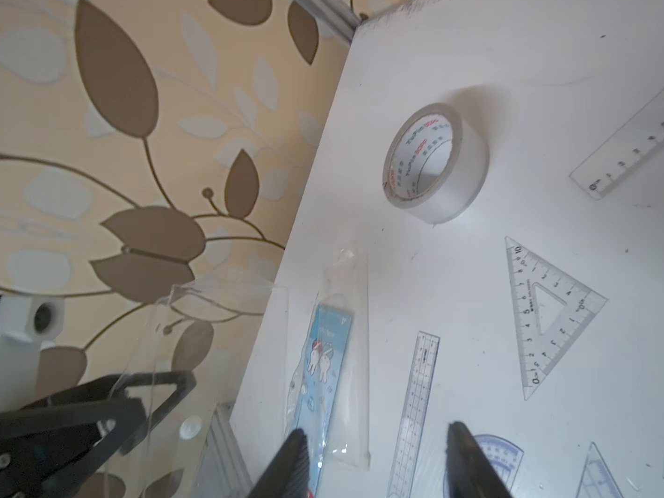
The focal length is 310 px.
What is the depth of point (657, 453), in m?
0.17
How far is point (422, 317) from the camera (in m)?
0.31
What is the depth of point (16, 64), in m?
0.39
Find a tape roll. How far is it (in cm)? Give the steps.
Position in the image: (414, 177)
Endpoints: (393, 141), (481, 185)
Size in the image = √((481 - 393)² + (185 - 141)²) = 98 px
Physical size ≈ 10.0 cm
Distance from the camera = focal length · physical size / size in the image = 310 · 10.0 / 98 = 31.6 cm
